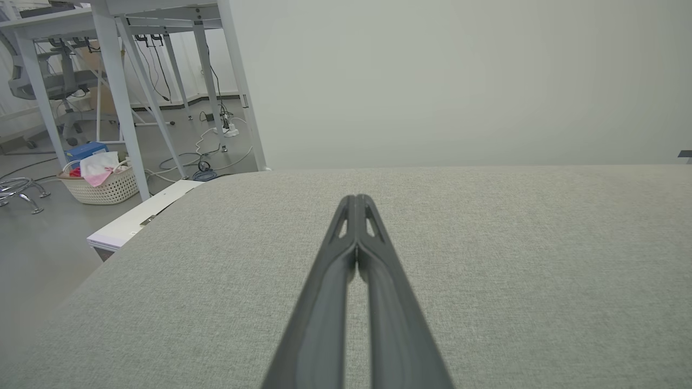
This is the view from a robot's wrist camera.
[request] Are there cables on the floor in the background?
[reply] Yes, there are cables on the floor in the background.
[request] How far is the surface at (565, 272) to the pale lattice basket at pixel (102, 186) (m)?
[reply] 1.556
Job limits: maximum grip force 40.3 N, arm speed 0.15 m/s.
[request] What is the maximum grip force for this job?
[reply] 40.3 N
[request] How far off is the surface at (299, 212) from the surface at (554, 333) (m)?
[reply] 0.295
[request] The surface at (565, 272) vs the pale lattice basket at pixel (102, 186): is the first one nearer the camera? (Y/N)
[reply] Y.
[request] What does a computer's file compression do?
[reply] It makes files take up less space.
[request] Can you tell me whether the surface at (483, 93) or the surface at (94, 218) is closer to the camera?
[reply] surface at (483, 93)
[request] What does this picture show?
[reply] A closed grey gripper points out over an empty, light grey textured surface with a plain pale wall behind it, and part of a room with desk legs, a chair, cables and a basket is visible on the left.
